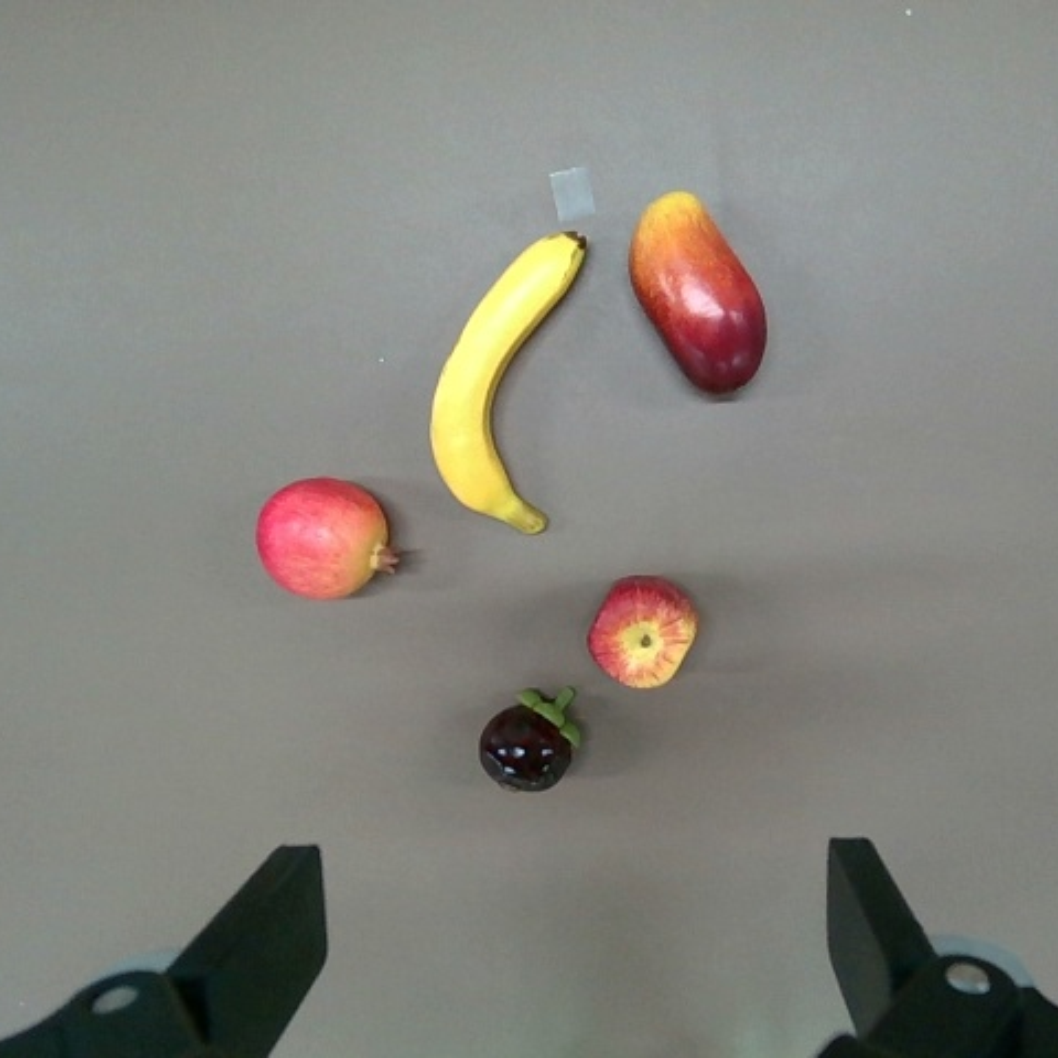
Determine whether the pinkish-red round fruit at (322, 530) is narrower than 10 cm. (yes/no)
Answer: Yes.
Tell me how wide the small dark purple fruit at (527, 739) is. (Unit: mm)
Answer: Just about 65 mm.
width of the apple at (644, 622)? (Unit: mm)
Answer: Close to 60 mm.
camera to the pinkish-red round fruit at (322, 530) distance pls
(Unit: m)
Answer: 0.517 m, roughly.
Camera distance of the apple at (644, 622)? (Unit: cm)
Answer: That's 52.6 cm.
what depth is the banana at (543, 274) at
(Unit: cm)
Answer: 51.4 cm or so.
